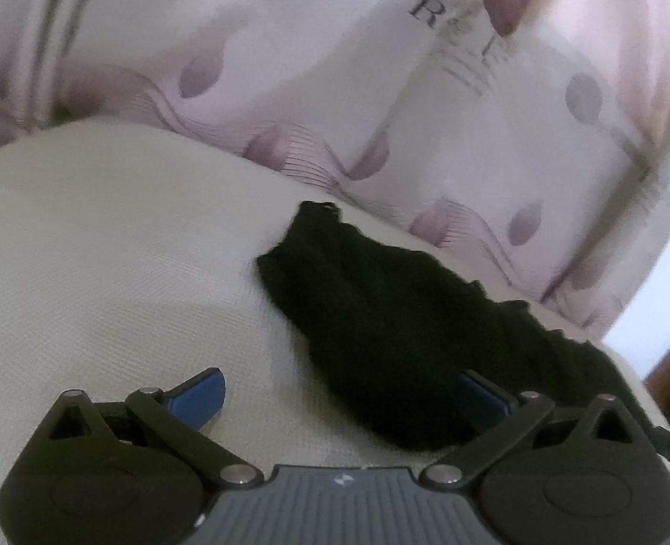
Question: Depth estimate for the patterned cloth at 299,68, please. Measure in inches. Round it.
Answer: ~15 inches

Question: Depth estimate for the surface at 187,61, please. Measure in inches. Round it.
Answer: ~15 inches

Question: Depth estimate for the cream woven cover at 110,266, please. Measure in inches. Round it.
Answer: ~7 inches

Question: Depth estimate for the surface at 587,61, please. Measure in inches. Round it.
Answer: ~13 inches

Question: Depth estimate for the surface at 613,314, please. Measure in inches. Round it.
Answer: ~23 inches

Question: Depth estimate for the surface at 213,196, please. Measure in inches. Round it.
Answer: ~13 inches

